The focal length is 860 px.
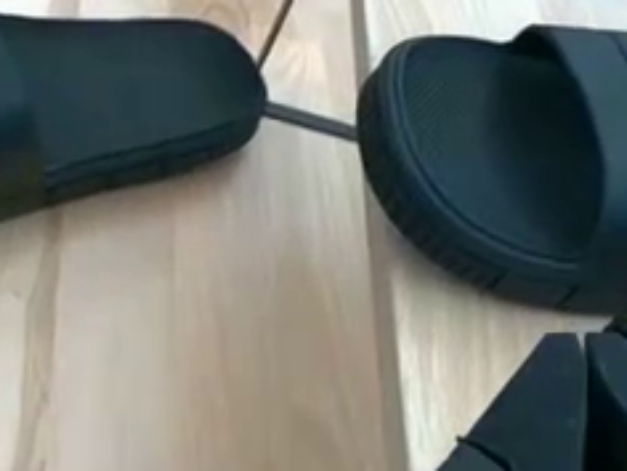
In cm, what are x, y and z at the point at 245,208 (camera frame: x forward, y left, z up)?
(42.5, 2.9, 1.3)

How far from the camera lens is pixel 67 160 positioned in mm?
377

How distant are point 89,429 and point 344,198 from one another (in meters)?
0.18

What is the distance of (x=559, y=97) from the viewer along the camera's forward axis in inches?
10.00

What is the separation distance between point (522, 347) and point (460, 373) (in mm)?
24

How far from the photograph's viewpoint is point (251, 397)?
36.3 centimetres

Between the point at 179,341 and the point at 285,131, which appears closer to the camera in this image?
the point at 179,341

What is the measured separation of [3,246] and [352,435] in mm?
157

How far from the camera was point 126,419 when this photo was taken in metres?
0.34

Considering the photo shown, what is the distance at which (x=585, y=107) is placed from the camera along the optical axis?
0.23 metres

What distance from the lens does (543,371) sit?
87mm

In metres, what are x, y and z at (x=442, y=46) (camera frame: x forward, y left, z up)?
(0.261, -0.040, 0.058)

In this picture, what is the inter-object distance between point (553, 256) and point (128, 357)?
0.19 m

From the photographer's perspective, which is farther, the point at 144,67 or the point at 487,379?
the point at 144,67

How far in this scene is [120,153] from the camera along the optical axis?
1.288 feet

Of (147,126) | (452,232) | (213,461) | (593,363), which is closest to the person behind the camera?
(593,363)

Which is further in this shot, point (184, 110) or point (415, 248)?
point (184, 110)

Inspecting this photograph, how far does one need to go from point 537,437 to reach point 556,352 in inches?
0.90

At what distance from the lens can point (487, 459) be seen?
0.07 metres

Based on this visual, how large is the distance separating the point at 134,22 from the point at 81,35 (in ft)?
0.10

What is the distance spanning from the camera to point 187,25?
45.7cm

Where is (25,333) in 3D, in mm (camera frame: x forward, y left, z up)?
(346, 103, -36)

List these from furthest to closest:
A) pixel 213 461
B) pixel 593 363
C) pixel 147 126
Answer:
pixel 147 126 > pixel 213 461 > pixel 593 363
